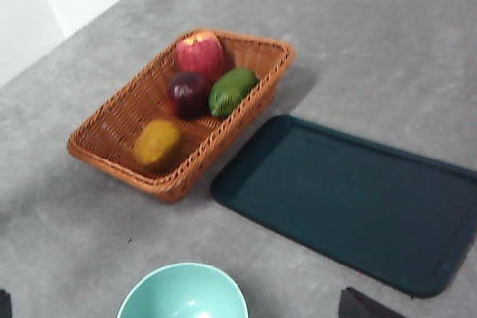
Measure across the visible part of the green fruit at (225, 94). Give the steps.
True size: about 7.3 cm
Endpoints: (210, 110), (250, 70)
Size in the image = sqrt((250 - 210)^2 + (110 - 70)^2) = 57 px
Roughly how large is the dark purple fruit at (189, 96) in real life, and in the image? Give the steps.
True size: about 6.0 cm
Endpoints: (189, 72), (189, 118)
Size in the image = 118 - 72 = 46 px
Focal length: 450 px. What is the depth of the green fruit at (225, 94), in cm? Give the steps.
Distance from the camera = focal length * true size / size in the image = 450 * 7.3 / 57 = 57.6 cm
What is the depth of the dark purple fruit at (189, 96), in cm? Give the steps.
Distance from the camera = focal length * true size / size in the image = 450 * 6.0 / 46 = 58.7 cm
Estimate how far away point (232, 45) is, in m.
0.651
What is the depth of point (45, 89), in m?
0.802
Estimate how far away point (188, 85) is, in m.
0.592
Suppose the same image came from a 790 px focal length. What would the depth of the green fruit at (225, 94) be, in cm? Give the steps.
Distance from the camera = focal length * true size / size in the image = 790 * 7.3 / 57 = 101.2 cm
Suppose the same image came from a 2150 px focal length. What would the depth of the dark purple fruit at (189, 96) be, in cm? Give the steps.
Distance from the camera = focal length * true size / size in the image = 2150 * 6.0 / 46 = 280.4 cm
